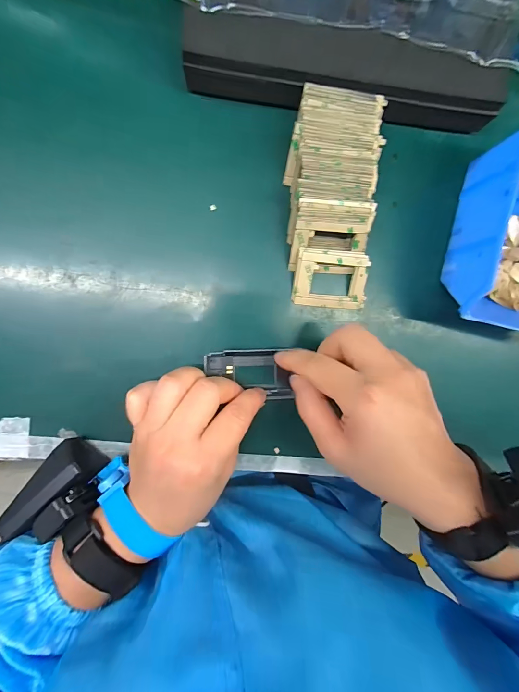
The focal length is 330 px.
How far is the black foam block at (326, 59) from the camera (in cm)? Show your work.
Endpoints: (181, 46), (508, 93)
Physical size ≈ 22.3 cm
Apparent size = √((508 − 181)² + (93 − 46)²) = 330 px
Distance = focal length × physical size ÷ apparent size = 330 × 22.3 ÷ 330 = 22.3 cm
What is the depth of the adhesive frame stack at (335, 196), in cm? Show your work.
Endpoints: (342, 89), (315, 307)
Physical size ≈ 15.6 cm
Apparent size = √((342 − 315)² + (307 − 89)²) = 220 px
Distance = focal length × physical size ÷ apparent size = 330 × 15.6 ÷ 220 = 23.4 cm
